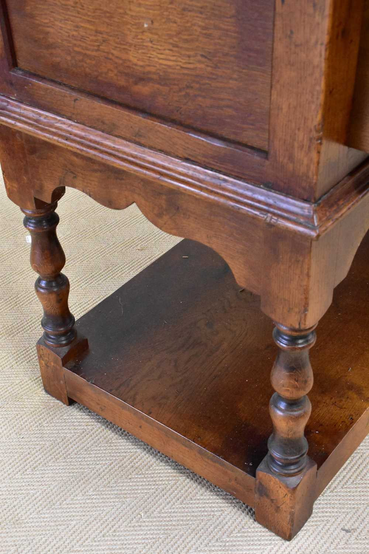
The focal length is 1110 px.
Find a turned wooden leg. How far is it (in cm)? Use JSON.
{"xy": [288, 438], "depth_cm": 134.2}
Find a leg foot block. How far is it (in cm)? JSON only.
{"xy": [285, 499], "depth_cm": 137.7}
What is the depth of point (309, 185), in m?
1.125
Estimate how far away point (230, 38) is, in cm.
112.2
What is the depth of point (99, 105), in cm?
125.9
